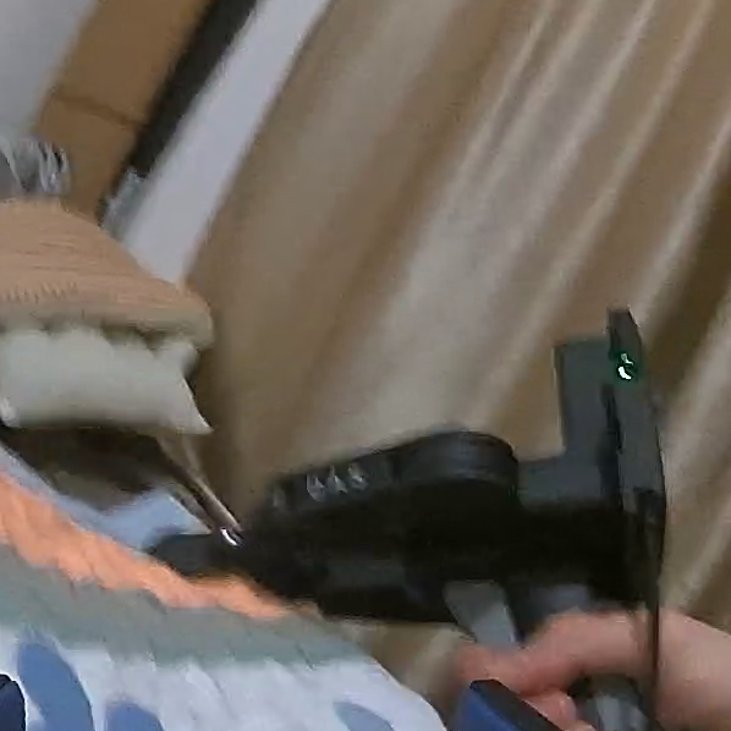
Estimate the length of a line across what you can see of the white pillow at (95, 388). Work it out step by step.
Physical span ≈ 13.5 cm
Edge pixels: (94, 425), (99, 329)
Apparent span = √((99 − 94)² + (425 − 329)²) = 96 px
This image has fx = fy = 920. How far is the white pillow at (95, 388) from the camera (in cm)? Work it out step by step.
Distance from the camera = focal length × physical span ÷ apparent span = 920 × 13.5 ÷ 96 = 129.4 cm
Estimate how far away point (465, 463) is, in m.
0.280
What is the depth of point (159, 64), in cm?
158.2
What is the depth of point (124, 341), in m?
1.316
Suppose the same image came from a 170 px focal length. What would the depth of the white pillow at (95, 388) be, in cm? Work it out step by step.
Distance from the camera = focal length × physical span ÷ apparent span = 170 × 13.5 ÷ 96 = 23.9 cm
